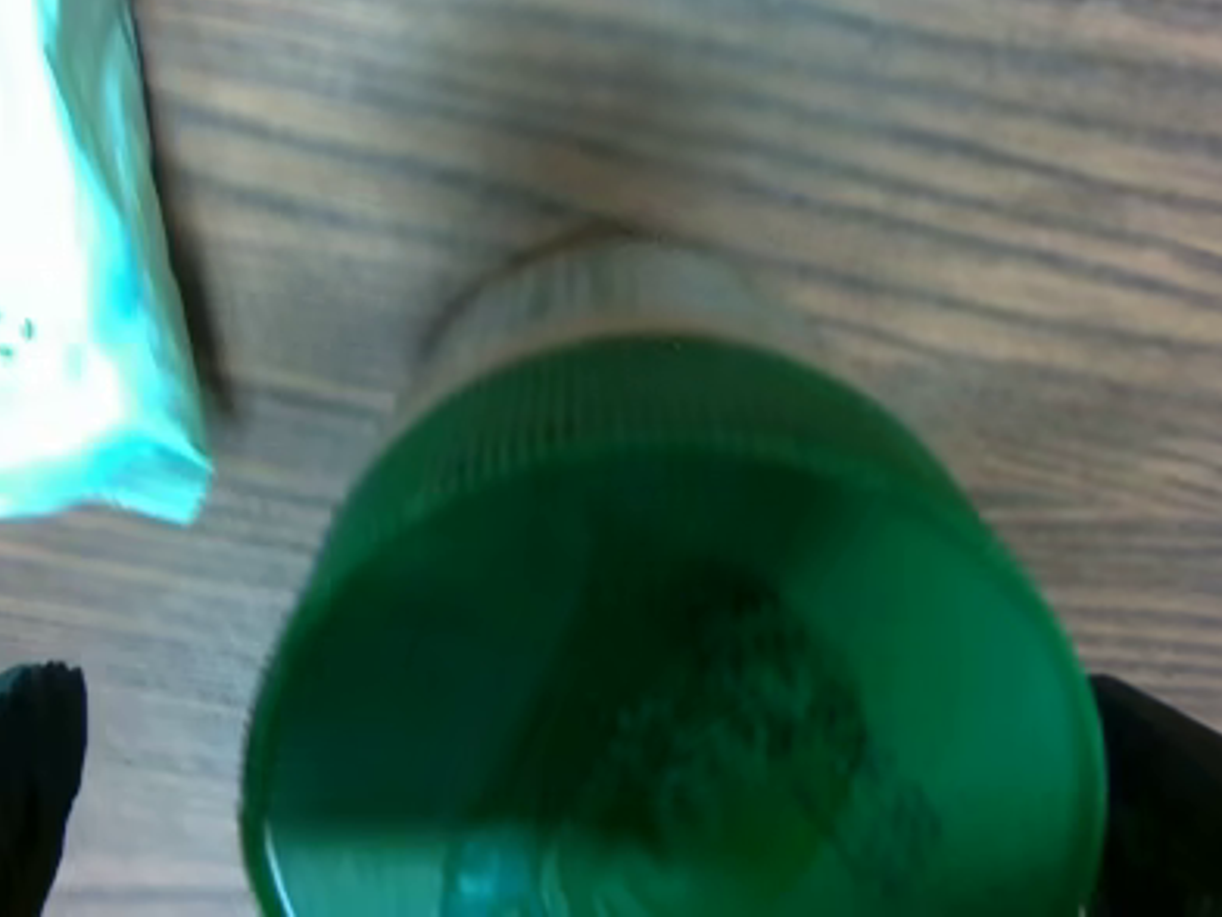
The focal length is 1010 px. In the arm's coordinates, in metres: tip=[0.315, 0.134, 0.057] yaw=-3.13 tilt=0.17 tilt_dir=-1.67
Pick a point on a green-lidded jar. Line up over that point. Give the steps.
Green-lidded jar: pixel (674, 684)
Where the gripper would land: (568, 723)
Error right in the picture ≈ 0.006 m
Error up in the picture ≈ 0.019 m
Picture right, in the arm's axes = (cos(yaw), sin(yaw)) = (cos(-3.13), sin(-3.13)) = (-1.000, -0.012)
Picture up, in the arm's axes = (-sin(yaw), cos(yaw)) = (0.012, -1.000)
Move = error right · picture right + error up · picture up = 0.006 · (-1.000, -0.012) + 0.019 · (0.012, -1.000) = (-0.006, -0.019) m
Target = tip + move = (0.315, 0.134) + (-0.006, -0.019) = (0.309, 0.115) m
Length of the move = √((-0.006)² + (-0.019)²) = 0.01992 m
Lined up before moving (within 0.02 m)? 0.01992 < 0.02, so yes
